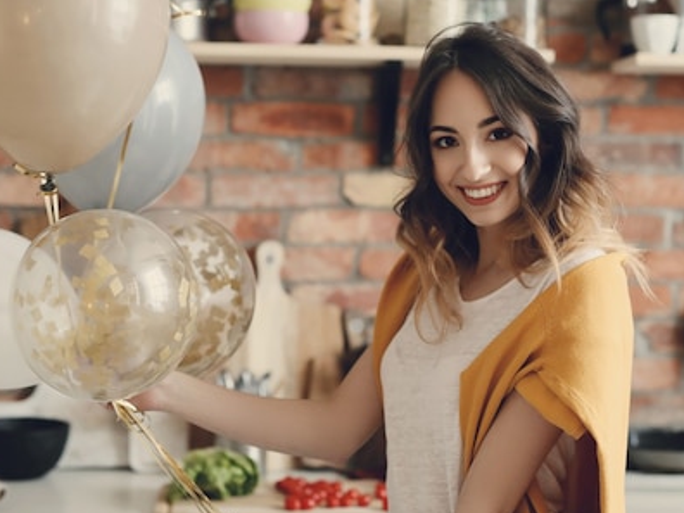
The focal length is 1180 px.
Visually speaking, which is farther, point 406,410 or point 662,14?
point 662,14

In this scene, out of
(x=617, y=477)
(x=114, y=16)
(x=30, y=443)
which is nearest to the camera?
(x=114, y=16)

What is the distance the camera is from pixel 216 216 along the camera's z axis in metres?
2.58

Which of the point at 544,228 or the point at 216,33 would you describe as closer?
the point at 544,228

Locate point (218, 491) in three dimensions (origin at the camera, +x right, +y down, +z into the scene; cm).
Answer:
(-23, 44, 221)

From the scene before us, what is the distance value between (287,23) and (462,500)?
1.17 metres

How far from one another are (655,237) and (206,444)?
1080 millimetres

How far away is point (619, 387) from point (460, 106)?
418mm

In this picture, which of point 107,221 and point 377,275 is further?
point 377,275

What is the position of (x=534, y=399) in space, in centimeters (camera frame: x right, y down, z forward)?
(23, 17, 144)

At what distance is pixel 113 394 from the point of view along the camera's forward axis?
3.94ft

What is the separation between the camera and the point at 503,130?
61.2 inches

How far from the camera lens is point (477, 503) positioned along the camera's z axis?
1.47 m

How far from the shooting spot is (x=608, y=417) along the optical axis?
1433 mm

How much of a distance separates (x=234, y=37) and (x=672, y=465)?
4.12 feet

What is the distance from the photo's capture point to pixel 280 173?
256cm

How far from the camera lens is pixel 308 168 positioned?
2.56m

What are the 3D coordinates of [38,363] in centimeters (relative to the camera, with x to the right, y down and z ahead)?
(-30, 11, 118)

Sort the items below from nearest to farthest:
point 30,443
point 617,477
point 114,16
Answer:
1. point 114,16
2. point 617,477
3. point 30,443

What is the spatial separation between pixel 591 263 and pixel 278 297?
3.72 ft

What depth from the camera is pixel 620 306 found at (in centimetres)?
147

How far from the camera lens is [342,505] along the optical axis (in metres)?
2.14

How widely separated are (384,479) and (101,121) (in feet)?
4.49
